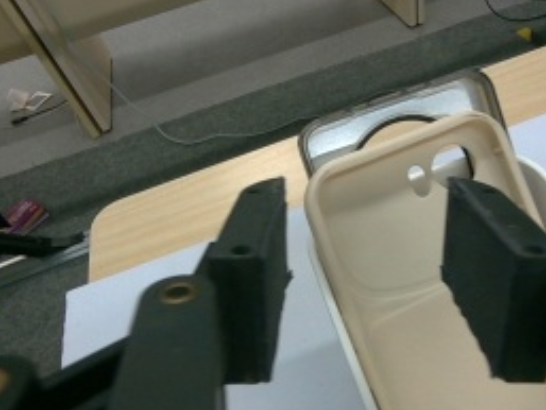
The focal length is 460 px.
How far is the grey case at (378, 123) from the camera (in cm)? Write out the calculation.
Real size ≈ 7.8 cm
Edges: (300, 144), (495, 93)
Size in pixels = √((495 - 300)² + (144 - 93)²) = 202 px
Depth = focal length × real size / size in pixels = 460 × 7.8 / 202 = 17.8 cm
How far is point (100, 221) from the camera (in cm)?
37.4
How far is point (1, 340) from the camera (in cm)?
110.0
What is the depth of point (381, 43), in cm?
172.8
